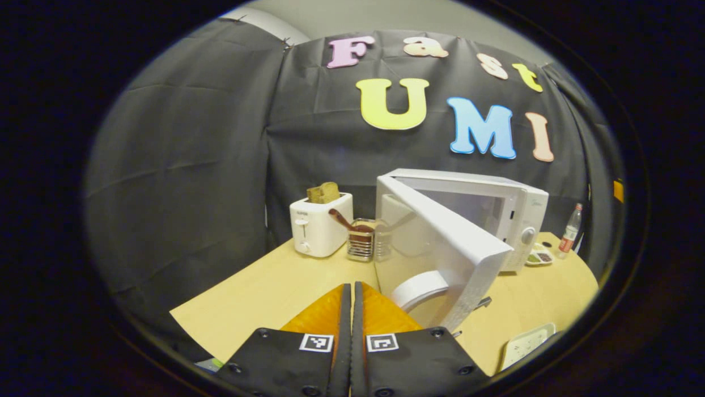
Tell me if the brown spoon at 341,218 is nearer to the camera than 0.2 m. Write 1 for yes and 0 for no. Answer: 0
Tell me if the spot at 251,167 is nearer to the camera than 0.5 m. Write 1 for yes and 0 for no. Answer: 0
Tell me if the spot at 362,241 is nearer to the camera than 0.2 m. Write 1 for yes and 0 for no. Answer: 0
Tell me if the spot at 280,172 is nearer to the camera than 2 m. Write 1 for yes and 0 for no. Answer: 1
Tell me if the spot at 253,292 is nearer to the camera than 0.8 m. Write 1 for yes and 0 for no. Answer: 1
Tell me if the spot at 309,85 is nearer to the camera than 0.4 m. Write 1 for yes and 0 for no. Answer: 0
